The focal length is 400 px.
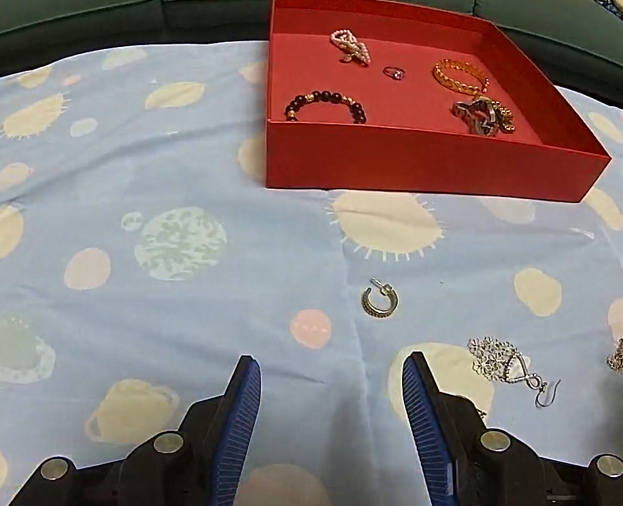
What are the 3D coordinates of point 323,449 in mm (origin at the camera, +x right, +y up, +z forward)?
(4, -81, 152)

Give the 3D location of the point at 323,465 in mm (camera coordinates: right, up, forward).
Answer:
(4, -87, 148)

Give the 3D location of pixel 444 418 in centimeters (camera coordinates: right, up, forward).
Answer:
(3.1, -3.9, 8.5)

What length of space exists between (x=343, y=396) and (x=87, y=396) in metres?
0.118

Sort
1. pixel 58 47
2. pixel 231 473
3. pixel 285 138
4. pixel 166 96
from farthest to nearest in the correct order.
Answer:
pixel 58 47, pixel 166 96, pixel 285 138, pixel 231 473

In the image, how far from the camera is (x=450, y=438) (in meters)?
0.078

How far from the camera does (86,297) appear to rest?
0.185 meters

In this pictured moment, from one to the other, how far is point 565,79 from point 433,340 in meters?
1.067

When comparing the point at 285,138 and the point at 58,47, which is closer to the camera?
the point at 285,138

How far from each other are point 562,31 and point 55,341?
113.0cm

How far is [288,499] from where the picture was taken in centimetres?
13.8

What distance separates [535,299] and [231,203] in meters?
0.185

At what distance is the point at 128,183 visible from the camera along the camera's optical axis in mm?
234

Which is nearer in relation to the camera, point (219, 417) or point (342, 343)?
point (219, 417)

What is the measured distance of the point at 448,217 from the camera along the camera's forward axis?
0.234 metres

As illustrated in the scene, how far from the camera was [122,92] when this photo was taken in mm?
297

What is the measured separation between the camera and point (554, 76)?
86.4cm

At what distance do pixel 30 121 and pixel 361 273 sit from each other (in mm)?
306

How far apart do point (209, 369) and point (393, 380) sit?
8.3cm

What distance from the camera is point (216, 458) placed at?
0.250 feet

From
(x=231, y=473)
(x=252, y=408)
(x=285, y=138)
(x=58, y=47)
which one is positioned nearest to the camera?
(x=231, y=473)

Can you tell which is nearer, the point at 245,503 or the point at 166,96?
the point at 245,503

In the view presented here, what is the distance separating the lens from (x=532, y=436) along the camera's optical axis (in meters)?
0.156
